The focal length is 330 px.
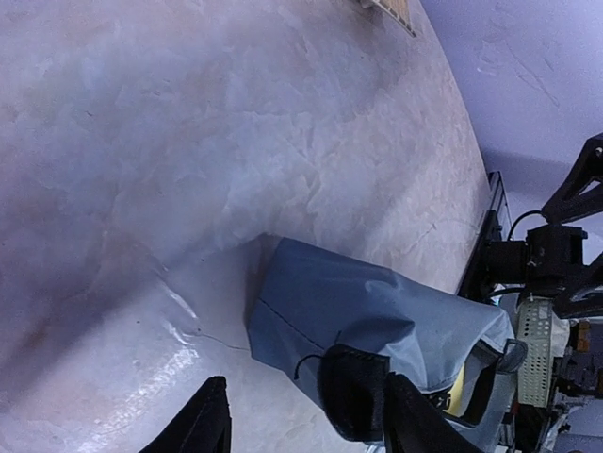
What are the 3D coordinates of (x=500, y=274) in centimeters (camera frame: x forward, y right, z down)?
(40.4, 27.5, 6.5)

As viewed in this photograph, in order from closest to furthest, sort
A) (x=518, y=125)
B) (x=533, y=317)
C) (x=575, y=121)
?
(x=575, y=121), (x=518, y=125), (x=533, y=317)

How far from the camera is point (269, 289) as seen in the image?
0.169 m

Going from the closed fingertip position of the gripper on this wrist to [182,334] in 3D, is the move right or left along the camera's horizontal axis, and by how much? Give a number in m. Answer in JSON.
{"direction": "left", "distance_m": 0.061}

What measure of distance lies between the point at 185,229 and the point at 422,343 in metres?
0.122

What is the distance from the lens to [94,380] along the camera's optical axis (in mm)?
120

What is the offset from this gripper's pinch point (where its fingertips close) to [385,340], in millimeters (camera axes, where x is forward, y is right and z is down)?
(22, 29, -9)

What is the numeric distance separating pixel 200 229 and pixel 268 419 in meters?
0.123

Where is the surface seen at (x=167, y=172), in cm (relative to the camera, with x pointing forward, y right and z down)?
(15.3, -6.6, -2.7)

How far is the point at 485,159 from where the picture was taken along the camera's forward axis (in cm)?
56.2

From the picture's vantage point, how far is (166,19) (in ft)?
0.494

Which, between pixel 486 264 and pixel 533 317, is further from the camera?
pixel 533 317

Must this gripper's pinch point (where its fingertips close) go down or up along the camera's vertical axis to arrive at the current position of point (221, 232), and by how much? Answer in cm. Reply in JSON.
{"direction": "up", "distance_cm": 4.8}

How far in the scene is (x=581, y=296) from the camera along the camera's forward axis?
15.6 cm

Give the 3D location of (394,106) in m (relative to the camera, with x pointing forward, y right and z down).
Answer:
(0.300, 0.089, -0.117)

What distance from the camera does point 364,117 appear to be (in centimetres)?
26.4

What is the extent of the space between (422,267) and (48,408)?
1.042ft

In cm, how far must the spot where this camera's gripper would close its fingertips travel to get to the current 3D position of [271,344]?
6.9

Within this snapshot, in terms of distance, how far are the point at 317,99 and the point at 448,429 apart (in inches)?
8.51

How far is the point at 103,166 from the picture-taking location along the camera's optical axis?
0.428 feet

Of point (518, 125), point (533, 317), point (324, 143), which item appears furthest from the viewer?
point (533, 317)

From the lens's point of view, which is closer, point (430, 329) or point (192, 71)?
point (430, 329)

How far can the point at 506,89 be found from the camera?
460 mm

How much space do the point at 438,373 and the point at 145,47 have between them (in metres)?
0.213

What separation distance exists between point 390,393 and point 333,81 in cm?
22.5

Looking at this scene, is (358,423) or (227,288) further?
(227,288)

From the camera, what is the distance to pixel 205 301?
16.3cm
